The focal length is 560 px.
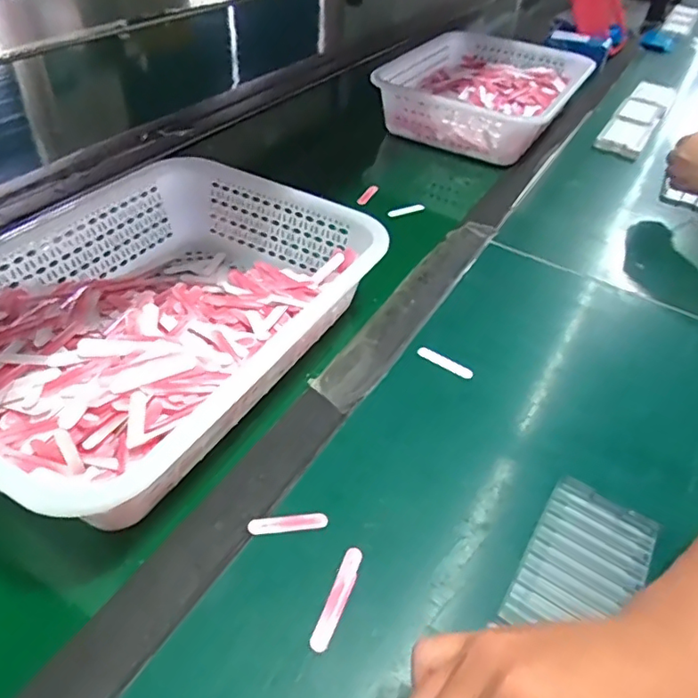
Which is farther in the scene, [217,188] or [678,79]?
[678,79]

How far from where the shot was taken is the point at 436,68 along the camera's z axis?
0.948 meters

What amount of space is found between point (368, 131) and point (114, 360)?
1363 mm

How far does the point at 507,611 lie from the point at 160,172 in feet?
1.623

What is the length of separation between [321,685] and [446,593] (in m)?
0.090

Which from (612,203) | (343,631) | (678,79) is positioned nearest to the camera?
(343,631)

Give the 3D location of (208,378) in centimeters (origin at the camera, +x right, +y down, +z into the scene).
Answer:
(-9.8, 2.1, 39.0)

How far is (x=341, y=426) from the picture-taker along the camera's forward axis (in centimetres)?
43.5

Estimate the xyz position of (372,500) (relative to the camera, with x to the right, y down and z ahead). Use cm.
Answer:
(1.6, 10.6, 38.8)

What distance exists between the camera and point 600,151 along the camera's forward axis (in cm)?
88.6

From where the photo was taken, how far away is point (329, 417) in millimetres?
440

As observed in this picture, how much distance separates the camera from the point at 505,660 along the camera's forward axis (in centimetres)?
21.6

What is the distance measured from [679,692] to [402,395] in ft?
0.926

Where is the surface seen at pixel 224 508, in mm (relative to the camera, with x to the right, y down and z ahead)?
(-82, 106, 370)

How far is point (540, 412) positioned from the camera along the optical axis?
18.17 inches

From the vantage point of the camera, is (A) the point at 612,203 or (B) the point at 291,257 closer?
(B) the point at 291,257

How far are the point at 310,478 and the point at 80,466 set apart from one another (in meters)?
0.149

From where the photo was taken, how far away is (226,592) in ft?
1.091

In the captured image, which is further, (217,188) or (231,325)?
(217,188)

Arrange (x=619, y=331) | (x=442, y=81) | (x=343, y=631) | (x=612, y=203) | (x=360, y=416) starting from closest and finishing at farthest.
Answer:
(x=343, y=631)
(x=360, y=416)
(x=619, y=331)
(x=612, y=203)
(x=442, y=81)

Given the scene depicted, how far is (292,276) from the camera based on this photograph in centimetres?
56.1

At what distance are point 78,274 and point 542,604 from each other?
0.461 meters

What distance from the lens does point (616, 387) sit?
499 millimetres
